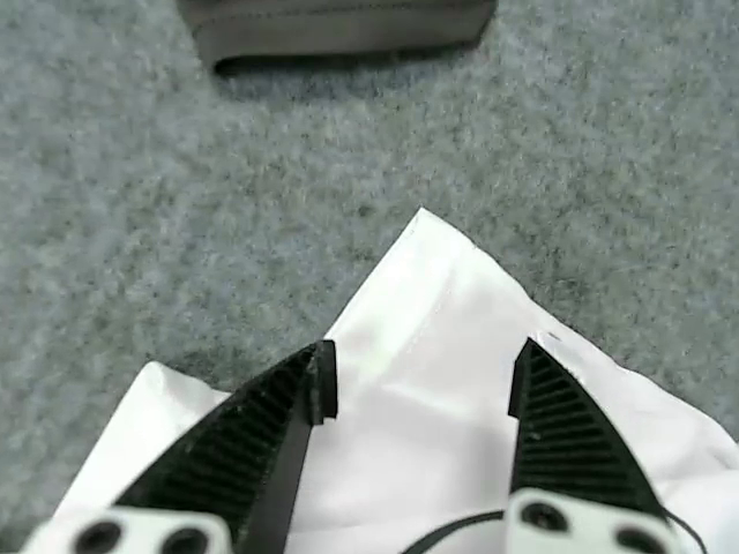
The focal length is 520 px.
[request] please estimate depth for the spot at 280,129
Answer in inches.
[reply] 6.0 in.
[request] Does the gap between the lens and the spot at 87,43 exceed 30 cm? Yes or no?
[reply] No.
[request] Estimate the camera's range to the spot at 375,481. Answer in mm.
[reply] 139 mm.
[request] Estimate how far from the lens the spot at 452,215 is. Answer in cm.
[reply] 16.2 cm.
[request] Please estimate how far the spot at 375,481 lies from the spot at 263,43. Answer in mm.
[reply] 121 mm.
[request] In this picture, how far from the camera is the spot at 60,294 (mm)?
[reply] 140 mm.
